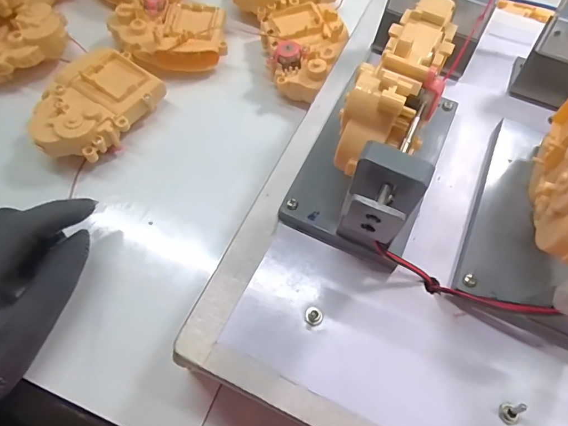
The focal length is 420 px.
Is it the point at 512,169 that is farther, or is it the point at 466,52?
the point at 466,52

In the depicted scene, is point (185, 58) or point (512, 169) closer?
point (512, 169)

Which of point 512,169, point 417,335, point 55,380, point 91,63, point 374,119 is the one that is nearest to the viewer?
point 374,119

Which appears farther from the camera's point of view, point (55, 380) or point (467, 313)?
point (55, 380)

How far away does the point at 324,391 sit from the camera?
19.8 centimetres

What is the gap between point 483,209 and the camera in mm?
231

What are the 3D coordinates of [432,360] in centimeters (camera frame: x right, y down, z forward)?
(7.1, 7.0, 20.4)

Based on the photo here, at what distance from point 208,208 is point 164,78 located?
0.125m

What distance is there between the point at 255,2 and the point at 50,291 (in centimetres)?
28.6

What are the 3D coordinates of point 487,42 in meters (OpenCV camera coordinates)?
(0.150, -0.126, 0.298)

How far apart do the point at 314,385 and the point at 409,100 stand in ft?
0.446

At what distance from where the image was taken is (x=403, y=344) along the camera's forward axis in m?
0.208

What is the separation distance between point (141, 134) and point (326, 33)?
0.177m

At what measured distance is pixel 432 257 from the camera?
0.224m

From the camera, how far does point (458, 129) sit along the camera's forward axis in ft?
0.852

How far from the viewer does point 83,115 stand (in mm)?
296

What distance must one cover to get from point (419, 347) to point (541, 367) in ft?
0.190

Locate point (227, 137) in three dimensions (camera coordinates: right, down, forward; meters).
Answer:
(-0.045, -0.061, 0.334)

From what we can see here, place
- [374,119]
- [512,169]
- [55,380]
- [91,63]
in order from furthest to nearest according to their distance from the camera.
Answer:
[91,63]
[55,380]
[512,169]
[374,119]

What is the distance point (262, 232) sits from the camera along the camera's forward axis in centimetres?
23.1

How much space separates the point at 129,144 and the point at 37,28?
126 millimetres

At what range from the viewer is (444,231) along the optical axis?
0.232 m

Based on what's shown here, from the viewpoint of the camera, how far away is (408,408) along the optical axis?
7.68 inches
